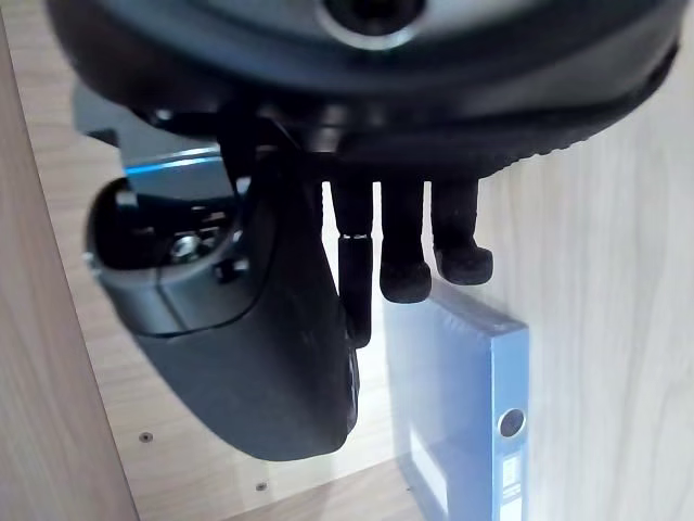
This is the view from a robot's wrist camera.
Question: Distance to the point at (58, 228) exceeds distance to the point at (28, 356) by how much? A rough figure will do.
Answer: Approx. 0.06m

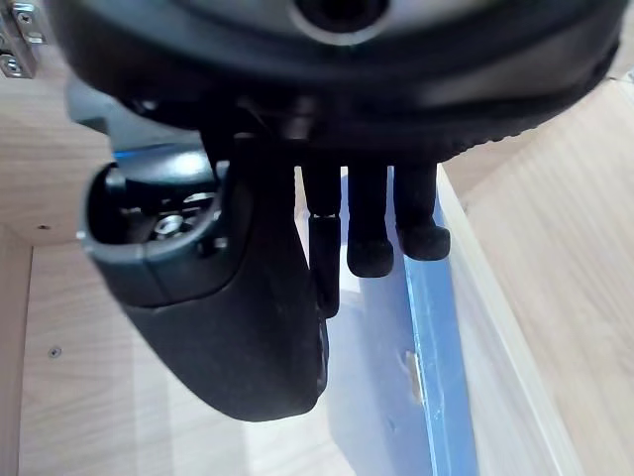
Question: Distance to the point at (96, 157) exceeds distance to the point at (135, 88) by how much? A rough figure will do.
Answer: Approx. 0.28m

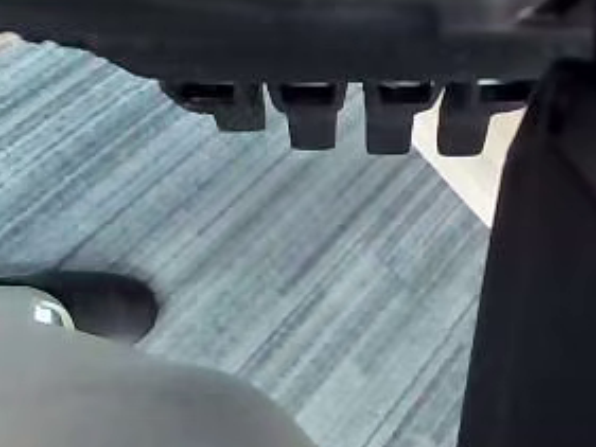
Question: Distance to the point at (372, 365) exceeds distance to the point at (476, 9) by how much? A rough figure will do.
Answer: Approx. 0.63m

